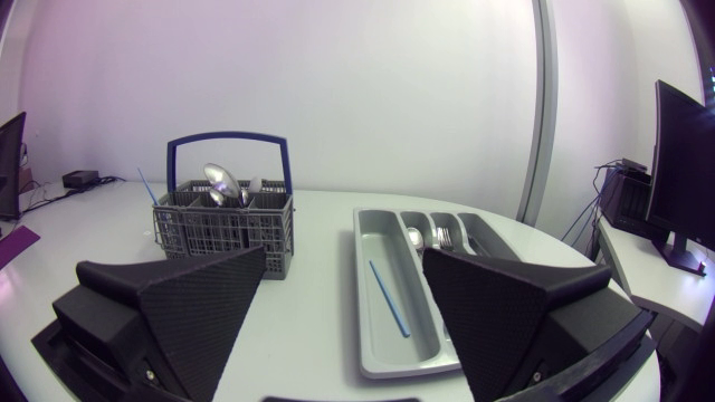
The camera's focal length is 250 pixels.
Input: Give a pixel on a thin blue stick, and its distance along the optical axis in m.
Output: column 389, row 296, 0.336 meters
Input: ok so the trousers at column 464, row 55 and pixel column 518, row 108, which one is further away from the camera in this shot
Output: not in frame
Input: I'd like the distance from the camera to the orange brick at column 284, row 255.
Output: not in view
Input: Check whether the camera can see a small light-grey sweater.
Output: no
